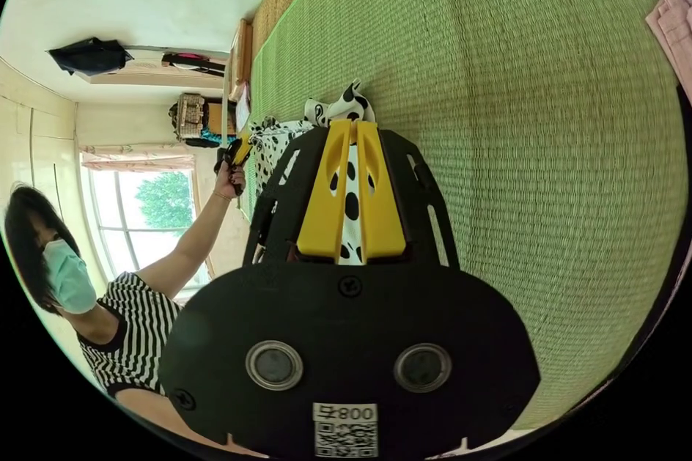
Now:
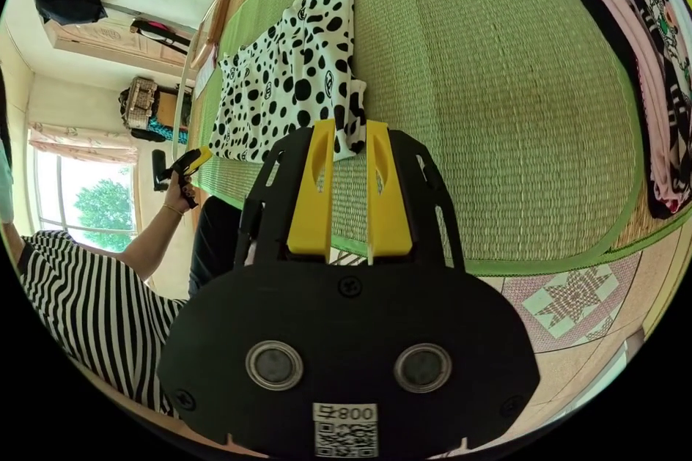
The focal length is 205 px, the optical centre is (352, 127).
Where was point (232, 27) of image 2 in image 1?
[257, 69]
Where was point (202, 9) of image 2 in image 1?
[228, 36]
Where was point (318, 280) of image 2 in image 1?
on the gripper
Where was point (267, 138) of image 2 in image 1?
hidden
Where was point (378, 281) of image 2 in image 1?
on the gripper
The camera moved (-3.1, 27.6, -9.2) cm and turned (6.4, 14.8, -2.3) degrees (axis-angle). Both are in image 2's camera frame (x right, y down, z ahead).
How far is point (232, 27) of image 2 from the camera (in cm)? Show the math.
In image 1: (257, 69)
Lens distortion: too large to triangulate
Depth by eye ≈ 76.0 cm
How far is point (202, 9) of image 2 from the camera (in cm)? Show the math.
In image 1: (228, 36)
Lens distortion: too large to triangulate
Depth by eye ≈ 99.9 cm
